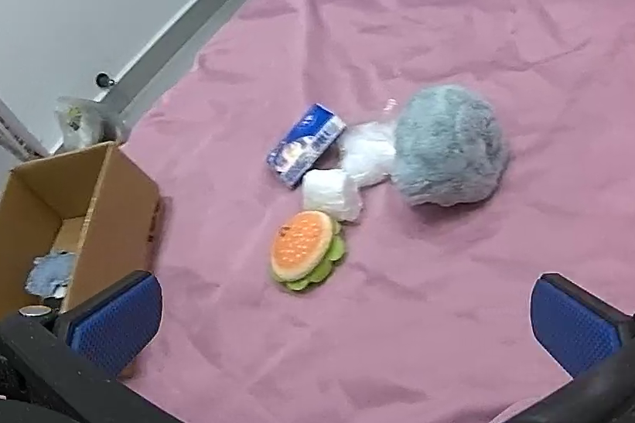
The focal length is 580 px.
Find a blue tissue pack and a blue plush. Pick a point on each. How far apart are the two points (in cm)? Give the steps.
Blue tissue pack: at (303, 145), depth ≈ 48.5 cm
Blue plush: at (449, 138), depth ≈ 37.6 cm
Offset across the image ≈ 10.4 cm
Depth offset = 48.5 - 37.6 = 10.9 cm
Straight-line distance = √(offset across the image² + depth offset²) = √(10.4² + 10.9²) = 15.1 cm
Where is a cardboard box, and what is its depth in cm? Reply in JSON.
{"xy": [66, 190], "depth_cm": 54.5}
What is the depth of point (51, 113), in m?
1.44
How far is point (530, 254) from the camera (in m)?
0.36
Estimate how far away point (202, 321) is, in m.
0.44
